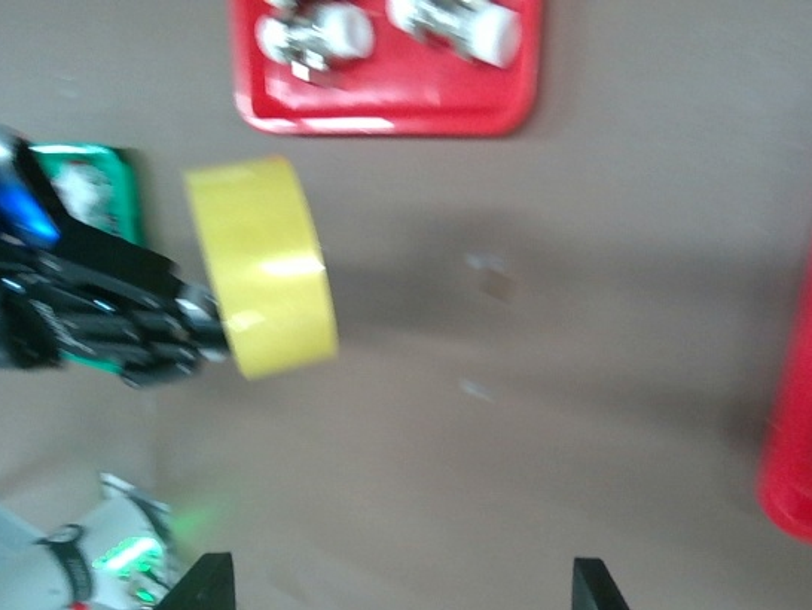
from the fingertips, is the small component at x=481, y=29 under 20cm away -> no
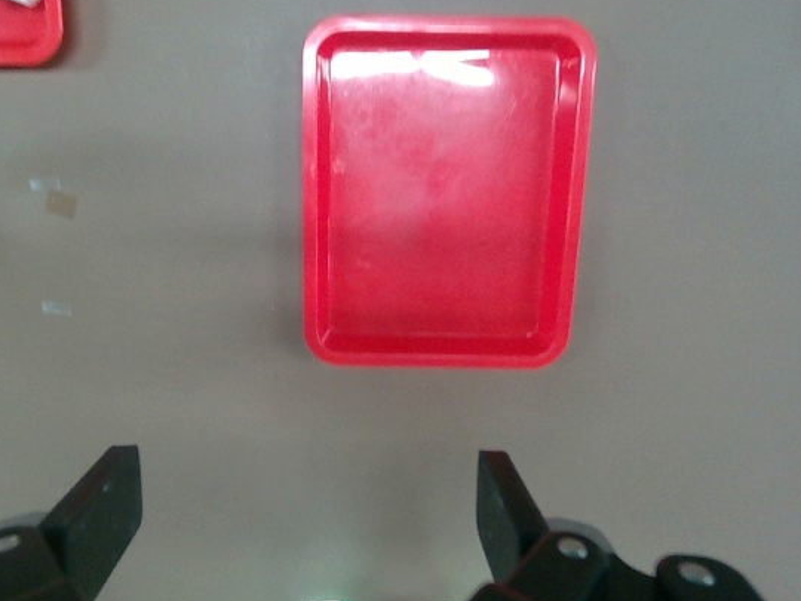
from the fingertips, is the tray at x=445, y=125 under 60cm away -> yes
